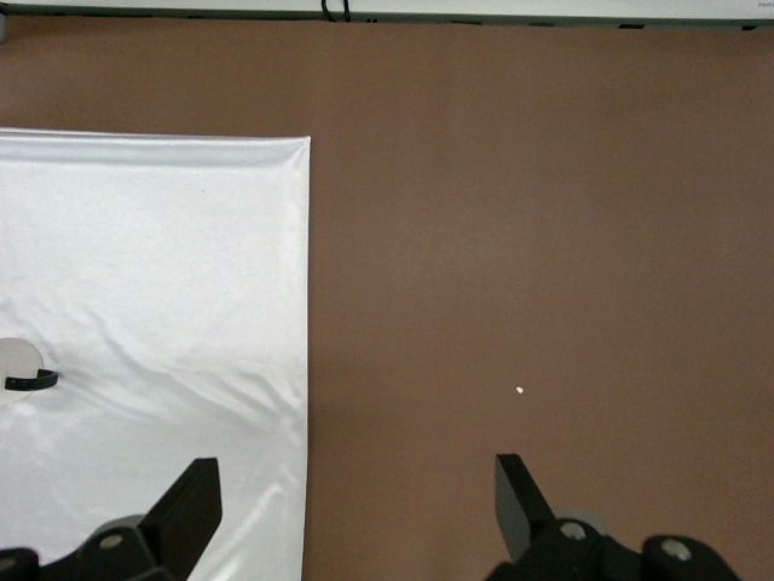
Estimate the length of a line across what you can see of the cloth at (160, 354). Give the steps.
Real size ≈ 36.9 cm
Edges: (41, 354), (306, 355)
Size in the image = √((306 - 41)² + (355 - 354)²) = 265 px
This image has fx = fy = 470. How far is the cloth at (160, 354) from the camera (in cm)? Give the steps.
Depth = focal length × real size / size in the image = 470 × 36.9 / 265 = 65.4 cm
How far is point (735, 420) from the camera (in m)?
0.681
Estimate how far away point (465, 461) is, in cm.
66.9
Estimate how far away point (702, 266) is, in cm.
67.8
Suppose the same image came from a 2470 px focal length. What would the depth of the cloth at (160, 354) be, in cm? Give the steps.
Depth = focal length × real size / size in the image = 2470 × 36.9 / 265 = 343.9 cm
